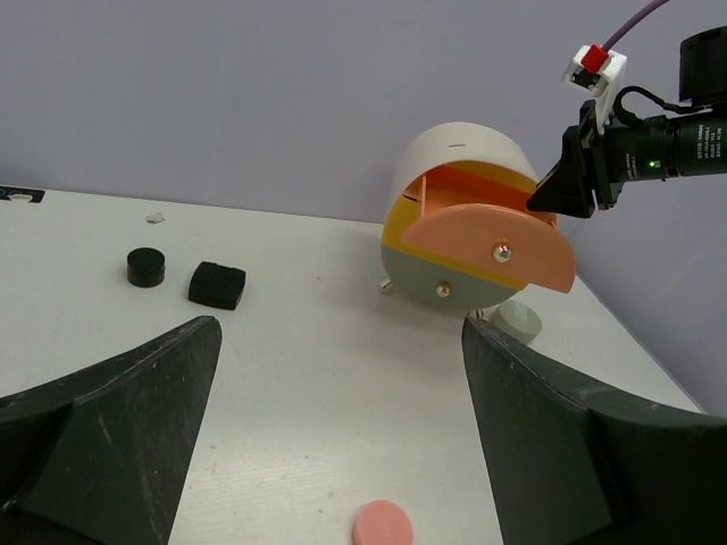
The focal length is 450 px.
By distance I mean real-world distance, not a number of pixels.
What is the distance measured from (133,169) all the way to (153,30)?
0.678 feet

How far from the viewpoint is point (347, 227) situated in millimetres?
823

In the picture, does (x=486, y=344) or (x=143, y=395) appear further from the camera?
(x=486, y=344)

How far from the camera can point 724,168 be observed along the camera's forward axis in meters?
0.383

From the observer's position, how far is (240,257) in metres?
0.672

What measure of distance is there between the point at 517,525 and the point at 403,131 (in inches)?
28.29

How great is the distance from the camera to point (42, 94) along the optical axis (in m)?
0.581

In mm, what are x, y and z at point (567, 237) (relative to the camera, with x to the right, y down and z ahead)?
(503, -92, 1050)

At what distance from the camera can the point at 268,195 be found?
76.8cm

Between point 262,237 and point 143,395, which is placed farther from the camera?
point 262,237

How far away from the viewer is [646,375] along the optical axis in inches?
29.31

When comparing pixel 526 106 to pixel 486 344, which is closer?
pixel 486 344

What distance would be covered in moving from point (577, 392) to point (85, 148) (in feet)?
2.412

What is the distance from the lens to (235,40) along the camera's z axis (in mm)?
596

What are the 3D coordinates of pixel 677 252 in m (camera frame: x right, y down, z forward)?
(0.605, -0.045, 0.826)

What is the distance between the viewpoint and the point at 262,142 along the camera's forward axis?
2.302 feet

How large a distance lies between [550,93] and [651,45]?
0.187 m
